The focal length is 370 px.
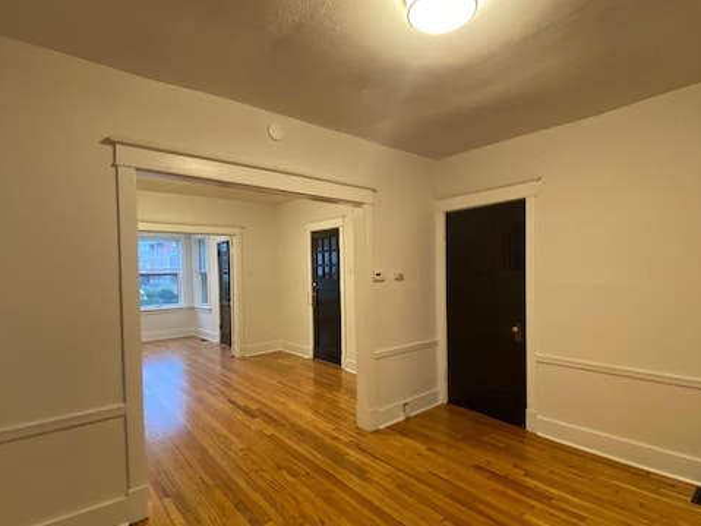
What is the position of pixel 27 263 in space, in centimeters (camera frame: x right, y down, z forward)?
(-166, 1, 201)

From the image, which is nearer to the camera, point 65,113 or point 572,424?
point 65,113

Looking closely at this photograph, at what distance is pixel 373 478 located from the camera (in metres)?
2.58

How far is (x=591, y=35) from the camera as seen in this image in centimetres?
190

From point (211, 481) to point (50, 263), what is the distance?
174 cm

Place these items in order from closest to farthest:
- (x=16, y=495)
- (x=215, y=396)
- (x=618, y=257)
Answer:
(x=16, y=495) → (x=618, y=257) → (x=215, y=396)

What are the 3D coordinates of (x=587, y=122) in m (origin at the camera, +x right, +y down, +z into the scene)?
(1.91, -1.12, 2.93)

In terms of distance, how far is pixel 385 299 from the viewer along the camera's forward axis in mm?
3593

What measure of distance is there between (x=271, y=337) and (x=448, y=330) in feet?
12.7

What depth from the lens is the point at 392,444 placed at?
3.09 meters

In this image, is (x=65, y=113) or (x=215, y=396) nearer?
(x=65, y=113)

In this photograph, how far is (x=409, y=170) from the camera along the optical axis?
12.6 feet

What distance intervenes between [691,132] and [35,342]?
4159mm

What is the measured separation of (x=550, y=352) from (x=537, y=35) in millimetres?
2431

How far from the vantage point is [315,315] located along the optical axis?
20.4 ft

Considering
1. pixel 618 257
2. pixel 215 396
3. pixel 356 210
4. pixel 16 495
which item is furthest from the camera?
pixel 215 396

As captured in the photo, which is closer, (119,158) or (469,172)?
(119,158)

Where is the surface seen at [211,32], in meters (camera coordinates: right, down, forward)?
(-0.68, -1.14, 1.95)

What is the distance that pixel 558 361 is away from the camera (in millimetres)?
3064

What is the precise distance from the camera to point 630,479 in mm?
2424

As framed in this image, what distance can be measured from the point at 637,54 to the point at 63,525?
4.08 m

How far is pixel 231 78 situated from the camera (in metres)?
2.39

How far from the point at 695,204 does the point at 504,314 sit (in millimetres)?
1645
